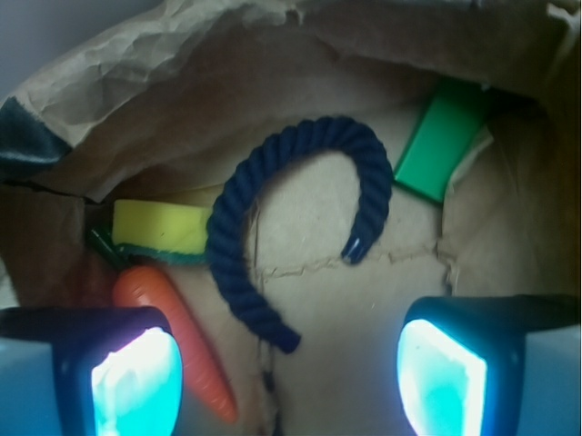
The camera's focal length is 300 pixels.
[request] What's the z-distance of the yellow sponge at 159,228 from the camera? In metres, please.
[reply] The depth is 0.146 metres.
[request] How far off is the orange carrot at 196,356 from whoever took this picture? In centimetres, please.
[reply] Roughly 15.3 centimetres from the viewpoint.
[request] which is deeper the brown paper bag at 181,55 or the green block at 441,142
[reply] That's the green block.
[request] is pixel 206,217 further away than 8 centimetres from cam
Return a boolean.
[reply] true
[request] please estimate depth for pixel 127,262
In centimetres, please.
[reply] Its depth is about 16.4 centimetres.
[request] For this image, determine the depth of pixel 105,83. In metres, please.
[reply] Roughly 0.086 metres from the viewpoint.
